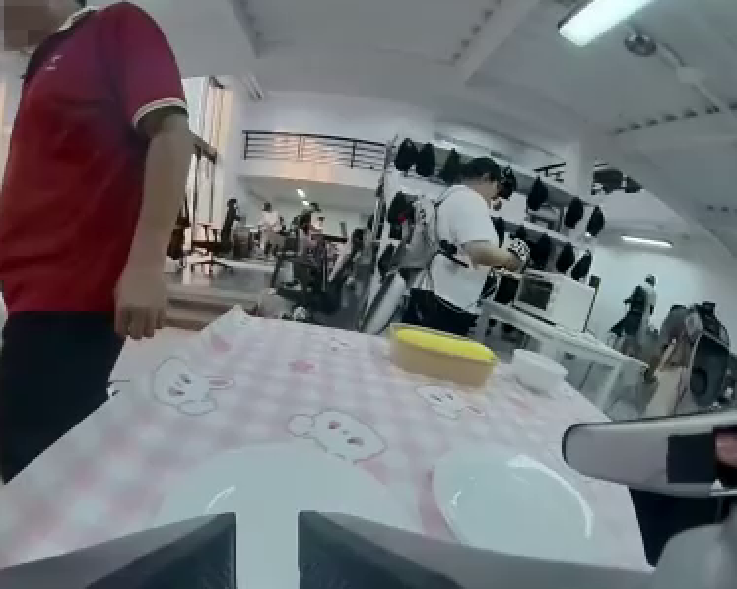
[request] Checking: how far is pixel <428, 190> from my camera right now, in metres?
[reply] 2.547 metres
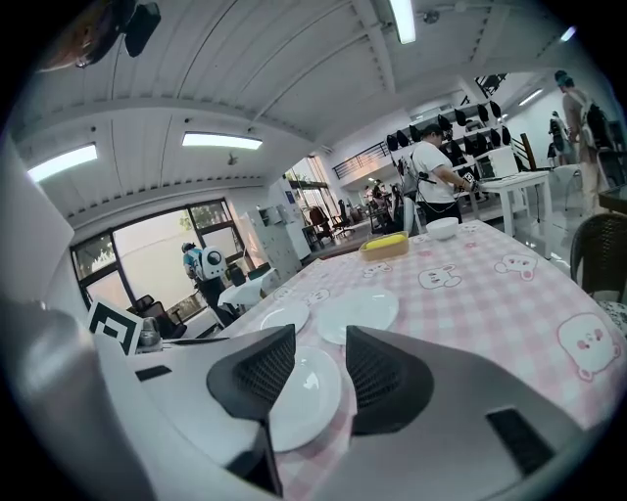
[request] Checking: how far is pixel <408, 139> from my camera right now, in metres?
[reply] 1.653 metres
